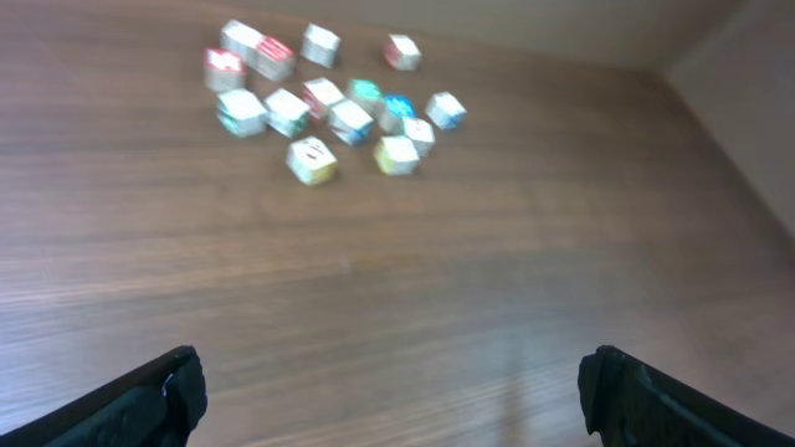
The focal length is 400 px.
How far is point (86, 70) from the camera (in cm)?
38.3
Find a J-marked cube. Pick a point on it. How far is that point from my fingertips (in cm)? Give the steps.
Where the fingertips would meet: at (394, 367), depth: about 9.5 cm
J-marked cube: at (311, 157), depth: about 38.9 cm
Ahead = object depth - fingertip depth = 38.9 - 9.5 = 29.4 cm
Right of the fingertips: about -8.3 cm
Down from the fingertips: about -9.9 cm
Total distance = sqrt(ahead^2 + right^2 + down^2) = sqrt(29.4^2 + (-8.3)^2 + (-9.9)^2) = 32.1 cm
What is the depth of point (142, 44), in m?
0.422
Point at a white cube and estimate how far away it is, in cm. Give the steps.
Location: (321, 41)
Edge pixels: (303, 39), (336, 51)
Apparent size = sqrt((336 - 303)^2 + (51 - 39)^2) = 35 px
Real size: about 4.1 cm
Distance = focal length * real size / apparent size = 400 * 4.1 / 35 = 46.9 cm
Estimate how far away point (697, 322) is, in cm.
51.7
